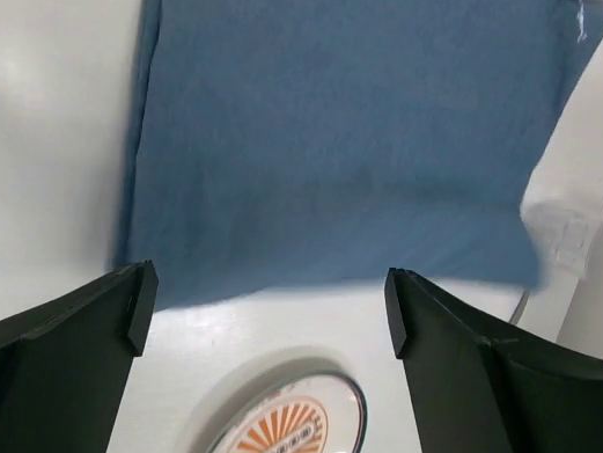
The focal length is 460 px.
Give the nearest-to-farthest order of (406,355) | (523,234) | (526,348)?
(526,348)
(406,355)
(523,234)

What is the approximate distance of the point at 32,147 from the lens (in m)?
0.235

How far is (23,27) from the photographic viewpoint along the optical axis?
0.713 ft

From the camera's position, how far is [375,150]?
1.246 ft

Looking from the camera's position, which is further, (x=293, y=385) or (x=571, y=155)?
(x=571, y=155)

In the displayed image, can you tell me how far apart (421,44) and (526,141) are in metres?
0.223

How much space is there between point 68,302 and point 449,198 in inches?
16.36

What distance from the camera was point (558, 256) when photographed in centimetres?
69.5

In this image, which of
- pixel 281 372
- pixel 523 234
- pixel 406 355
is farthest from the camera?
pixel 523 234

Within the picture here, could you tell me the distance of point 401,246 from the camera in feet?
1.446

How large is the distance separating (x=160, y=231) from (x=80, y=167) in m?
0.061

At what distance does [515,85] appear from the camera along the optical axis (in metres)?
0.482

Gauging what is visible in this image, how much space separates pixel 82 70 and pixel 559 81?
0.520m

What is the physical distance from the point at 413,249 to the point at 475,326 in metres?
0.369

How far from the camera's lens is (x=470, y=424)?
88 millimetres

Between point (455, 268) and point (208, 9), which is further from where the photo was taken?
point (455, 268)

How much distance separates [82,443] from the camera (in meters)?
0.104

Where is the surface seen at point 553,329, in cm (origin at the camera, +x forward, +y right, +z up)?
(78.0, 42.8, -17.5)

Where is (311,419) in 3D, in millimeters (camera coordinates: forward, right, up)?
(441, 10, -188)

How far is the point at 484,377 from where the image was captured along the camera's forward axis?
0.082 metres

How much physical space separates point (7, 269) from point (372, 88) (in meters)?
0.279

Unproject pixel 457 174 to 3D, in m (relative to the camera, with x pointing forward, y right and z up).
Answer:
(0.461, 0.157, 0.052)

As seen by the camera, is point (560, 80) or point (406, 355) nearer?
point (406, 355)
